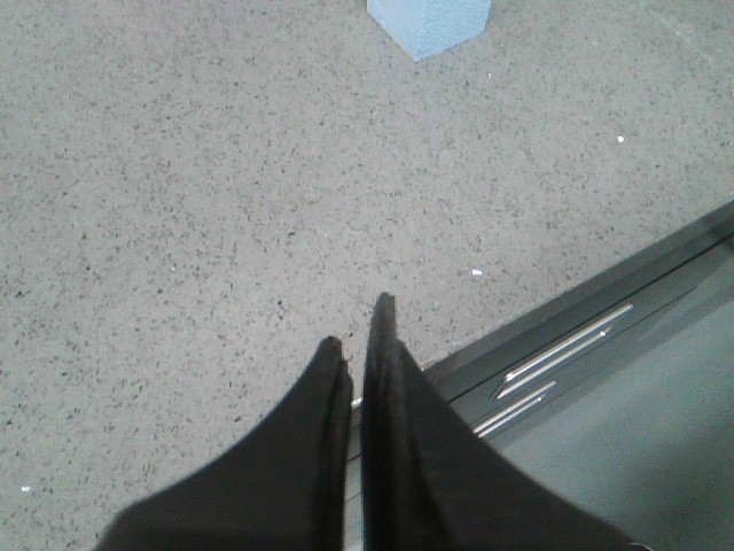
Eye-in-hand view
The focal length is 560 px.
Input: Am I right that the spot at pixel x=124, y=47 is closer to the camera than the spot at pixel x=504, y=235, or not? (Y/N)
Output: N
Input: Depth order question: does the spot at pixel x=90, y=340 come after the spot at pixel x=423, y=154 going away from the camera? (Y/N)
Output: N
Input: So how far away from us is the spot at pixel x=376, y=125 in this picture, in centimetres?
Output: 35.2 centimetres or so.
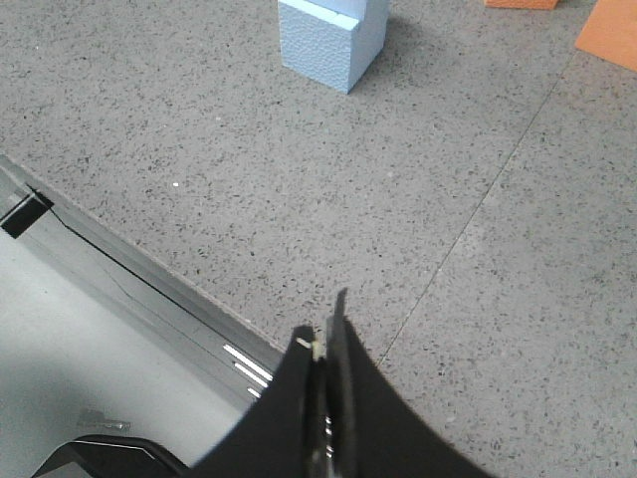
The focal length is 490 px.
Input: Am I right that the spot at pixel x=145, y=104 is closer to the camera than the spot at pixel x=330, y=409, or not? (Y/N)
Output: N
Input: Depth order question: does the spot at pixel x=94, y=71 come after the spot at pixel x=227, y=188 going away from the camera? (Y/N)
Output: Y
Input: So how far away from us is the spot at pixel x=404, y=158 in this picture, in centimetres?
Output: 34.9 centimetres or so.
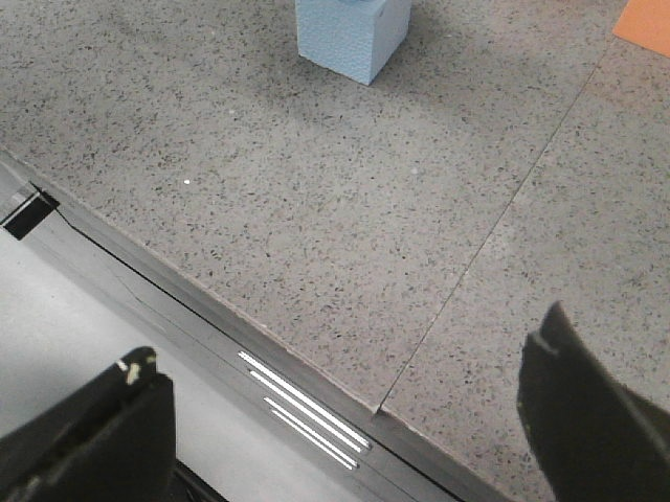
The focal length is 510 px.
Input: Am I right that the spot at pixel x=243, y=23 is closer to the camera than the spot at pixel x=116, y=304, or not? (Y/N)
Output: Y
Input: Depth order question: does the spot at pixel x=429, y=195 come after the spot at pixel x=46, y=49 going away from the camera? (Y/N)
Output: N
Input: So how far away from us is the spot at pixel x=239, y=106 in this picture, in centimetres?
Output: 36.3 centimetres or so.
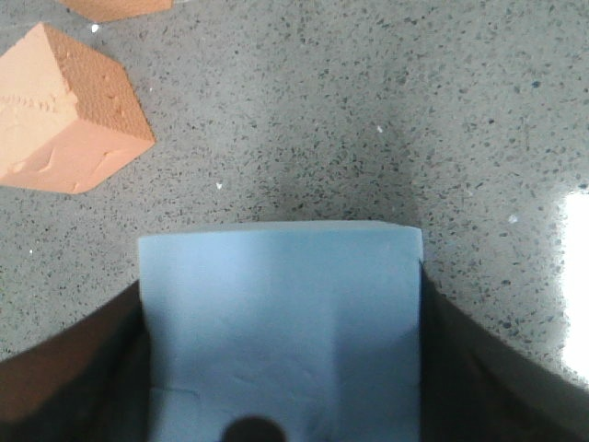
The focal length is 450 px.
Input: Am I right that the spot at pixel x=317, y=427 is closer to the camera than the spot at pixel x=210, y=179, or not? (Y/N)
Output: Y
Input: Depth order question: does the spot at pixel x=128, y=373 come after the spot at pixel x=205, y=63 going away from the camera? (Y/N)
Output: N
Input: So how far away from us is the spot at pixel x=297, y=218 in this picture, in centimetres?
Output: 23.0 centimetres or so.
